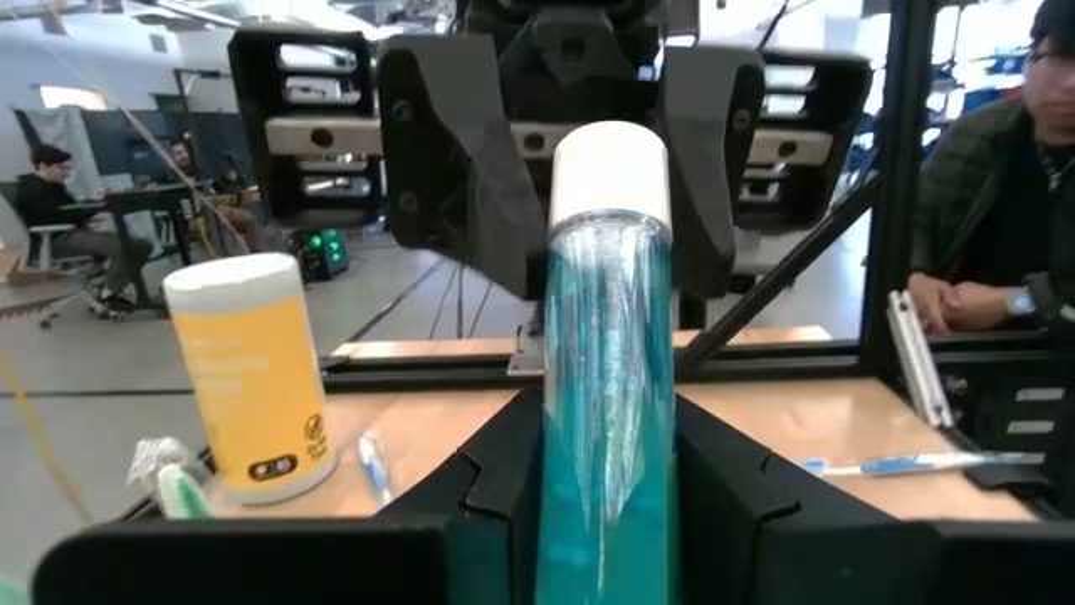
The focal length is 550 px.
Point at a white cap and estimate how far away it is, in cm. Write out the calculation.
Position in the image: (610, 160)
Edges: (553, 175), (668, 176)
Size in pixels = √((668 - 553)² + (176 - 175)²) = 115 px
Actual size ≈ 2.1 cm
Distance from the camera = focal length · actual size / size in pixels = 550 · 2.1 / 115 = 10.0 cm
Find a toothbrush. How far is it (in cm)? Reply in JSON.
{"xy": [185, 503], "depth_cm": 21.0}
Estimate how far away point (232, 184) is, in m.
4.356
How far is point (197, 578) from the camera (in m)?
0.037
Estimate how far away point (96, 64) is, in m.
4.363
